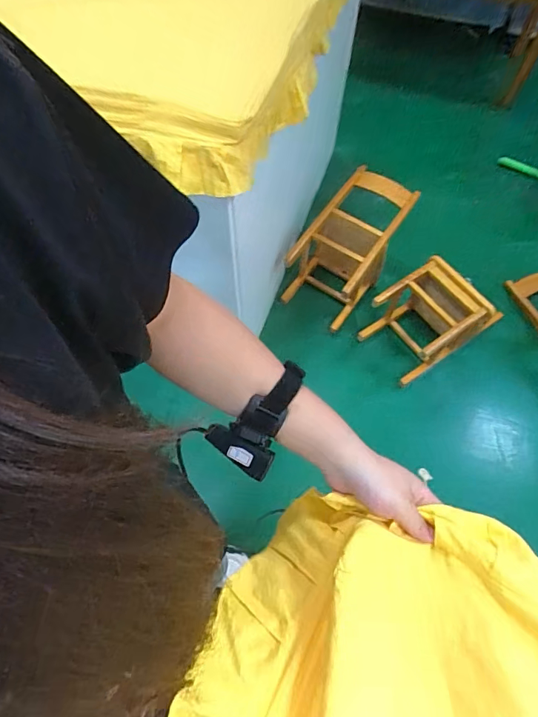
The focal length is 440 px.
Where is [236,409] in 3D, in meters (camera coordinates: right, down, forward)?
(-0.030, 0.047, 0.410)

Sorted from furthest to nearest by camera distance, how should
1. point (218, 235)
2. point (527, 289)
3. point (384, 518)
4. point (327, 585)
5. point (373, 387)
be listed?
point (527, 289) → point (373, 387) → point (218, 235) → point (384, 518) → point (327, 585)

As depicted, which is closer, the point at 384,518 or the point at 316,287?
the point at 384,518

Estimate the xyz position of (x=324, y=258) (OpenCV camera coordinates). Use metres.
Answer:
(0.208, -0.379, 1.652)

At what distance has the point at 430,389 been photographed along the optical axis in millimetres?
1569

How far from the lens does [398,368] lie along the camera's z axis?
157.8cm

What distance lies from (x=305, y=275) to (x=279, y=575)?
1.422 m

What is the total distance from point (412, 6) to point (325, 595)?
269.2 centimetres

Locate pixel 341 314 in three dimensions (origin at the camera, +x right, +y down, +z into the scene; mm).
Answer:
(283, -172, 1698)

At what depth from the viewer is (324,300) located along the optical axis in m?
1.737

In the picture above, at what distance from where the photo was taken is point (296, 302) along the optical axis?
175.4 centimetres

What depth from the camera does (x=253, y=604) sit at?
40.8cm

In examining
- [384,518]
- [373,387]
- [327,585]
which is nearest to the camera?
[327,585]

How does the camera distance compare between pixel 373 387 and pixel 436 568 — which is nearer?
pixel 436 568

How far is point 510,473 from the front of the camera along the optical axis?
1421 millimetres

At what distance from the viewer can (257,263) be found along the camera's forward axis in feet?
6.133

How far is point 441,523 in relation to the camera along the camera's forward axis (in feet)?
1.346

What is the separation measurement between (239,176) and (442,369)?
45.61 inches

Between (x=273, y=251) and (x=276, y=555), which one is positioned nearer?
(x=276, y=555)

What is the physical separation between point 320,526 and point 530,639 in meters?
0.193

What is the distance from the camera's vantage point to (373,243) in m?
1.507

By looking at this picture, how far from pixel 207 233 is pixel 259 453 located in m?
0.718

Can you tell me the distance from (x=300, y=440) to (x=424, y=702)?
0.251m
